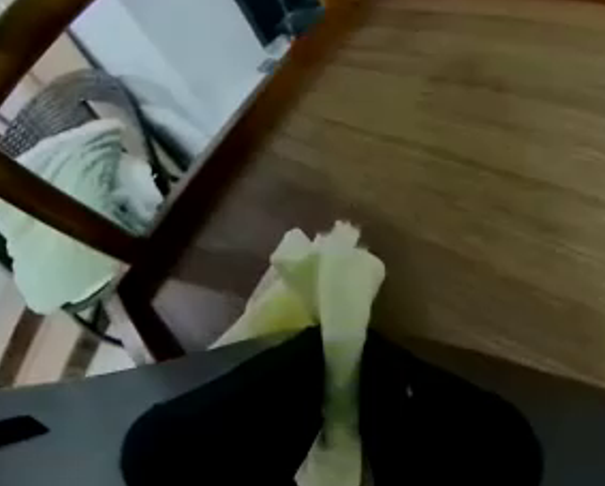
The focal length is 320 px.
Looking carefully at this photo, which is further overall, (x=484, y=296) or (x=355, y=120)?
(x=355, y=120)

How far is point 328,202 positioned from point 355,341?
68 mm

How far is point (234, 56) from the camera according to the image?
70.3 cm

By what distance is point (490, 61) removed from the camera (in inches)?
5.18

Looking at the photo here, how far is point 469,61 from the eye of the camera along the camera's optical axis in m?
0.138

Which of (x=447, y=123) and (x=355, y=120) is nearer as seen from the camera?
(x=447, y=123)

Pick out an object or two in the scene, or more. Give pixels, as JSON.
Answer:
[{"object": "pale yellow-green cloth", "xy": [326, 324]}]

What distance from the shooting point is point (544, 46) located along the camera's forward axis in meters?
0.118

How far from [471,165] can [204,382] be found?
4.78 inches

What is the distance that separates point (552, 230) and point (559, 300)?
26 mm

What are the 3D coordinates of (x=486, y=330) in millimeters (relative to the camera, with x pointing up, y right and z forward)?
(-31, 60, 99)

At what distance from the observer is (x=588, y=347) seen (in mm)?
80

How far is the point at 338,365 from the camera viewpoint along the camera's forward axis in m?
0.108

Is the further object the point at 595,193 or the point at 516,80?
the point at 516,80

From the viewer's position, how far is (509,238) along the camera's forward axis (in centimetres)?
10.4

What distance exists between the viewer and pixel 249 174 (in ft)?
0.598

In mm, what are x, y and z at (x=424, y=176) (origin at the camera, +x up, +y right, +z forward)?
(27, 52, 130)

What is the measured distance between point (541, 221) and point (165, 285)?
18.5 cm
